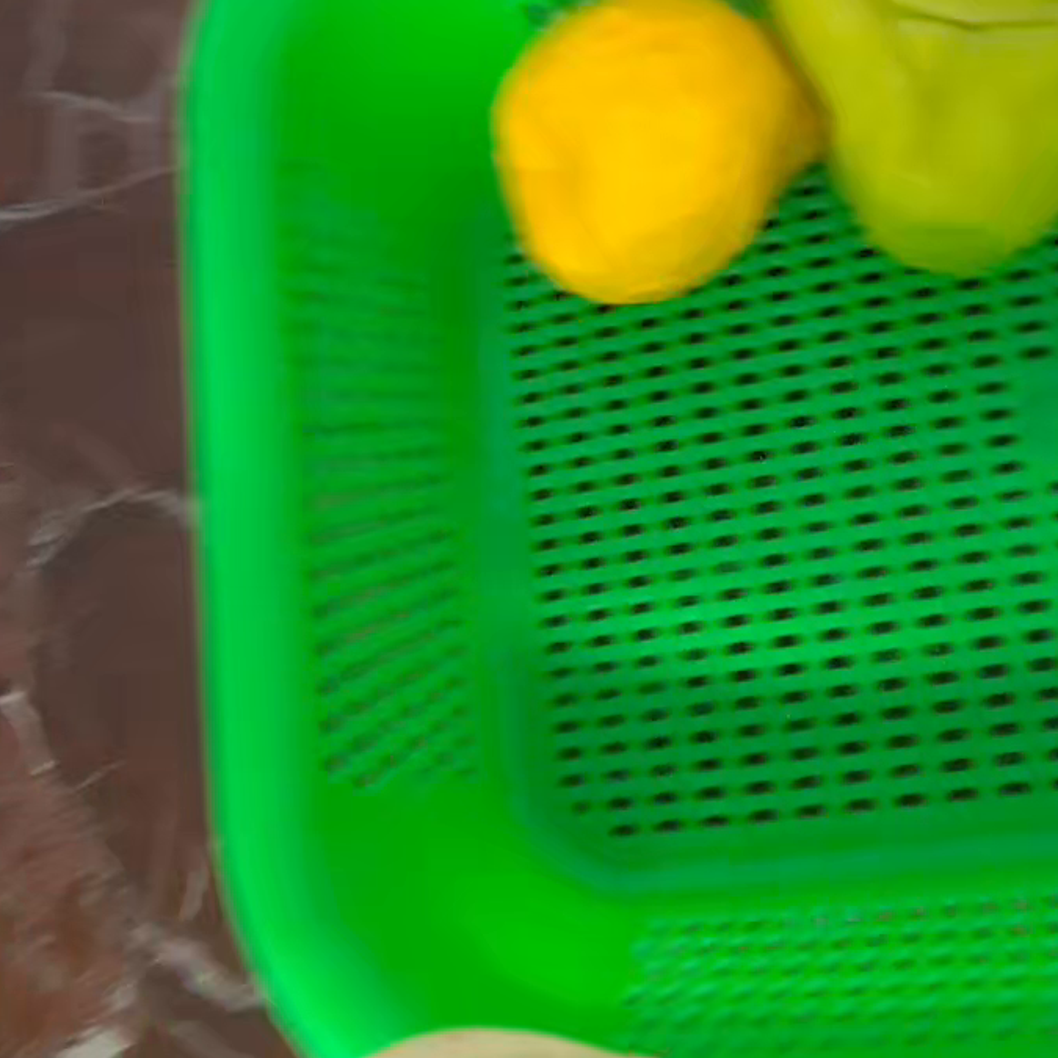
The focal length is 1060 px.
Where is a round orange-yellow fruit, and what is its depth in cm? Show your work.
Position in the image: (659, 116)
Edge pixels: (540, 37), (747, 244)
Size in the image = sqrt((747 - 540)^2 + (244 - 37)^2) = 293 px
Real size: about 6.6 cm
Distance from the camera = focal length * real size / size in the image = 1060 * 6.6 / 293 = 23.9 cm
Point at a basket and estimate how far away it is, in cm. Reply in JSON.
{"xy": [804, 646], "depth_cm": 26.8}
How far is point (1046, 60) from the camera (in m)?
0.215
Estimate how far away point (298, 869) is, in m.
0.196
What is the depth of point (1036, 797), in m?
0.250
